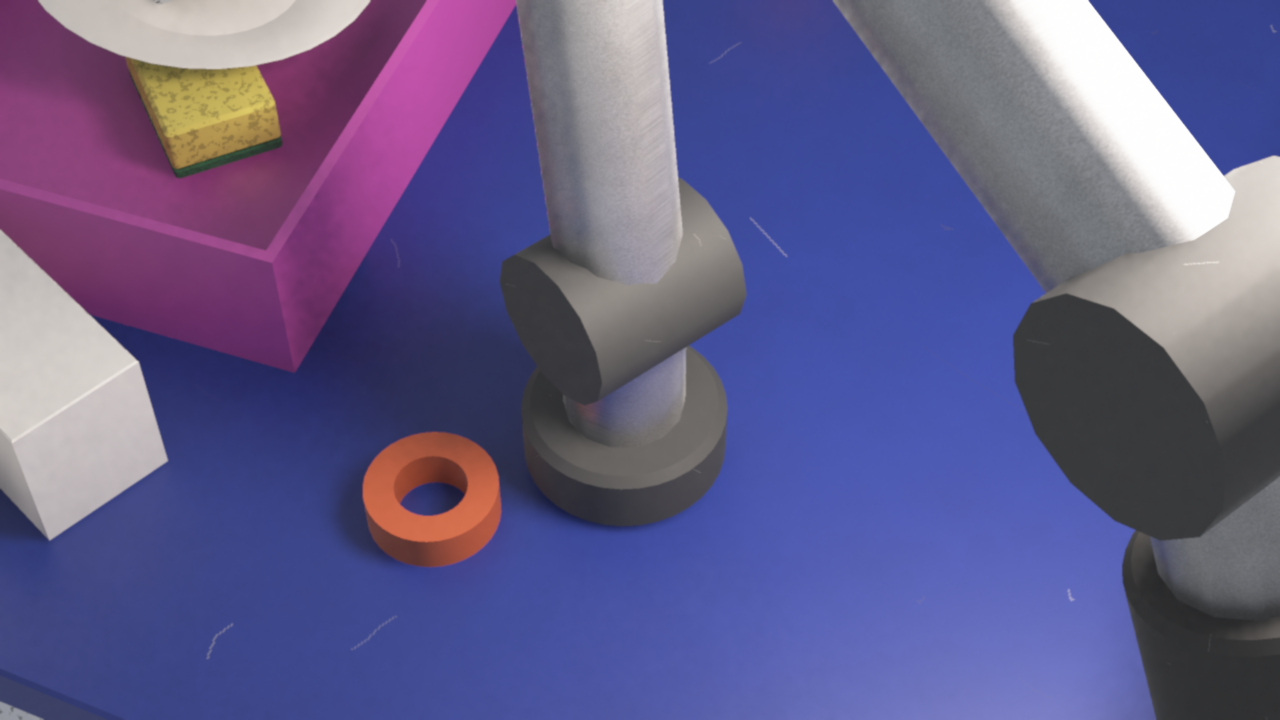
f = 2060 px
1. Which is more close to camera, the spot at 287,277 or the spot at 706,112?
The spot at 287,277.
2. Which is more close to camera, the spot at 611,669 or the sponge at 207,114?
The spot at 611,669.
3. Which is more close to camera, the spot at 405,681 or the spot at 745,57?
The spot at 405,681.
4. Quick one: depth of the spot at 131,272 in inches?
37 inches.
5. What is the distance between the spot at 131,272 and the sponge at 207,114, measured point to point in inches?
4 inches.
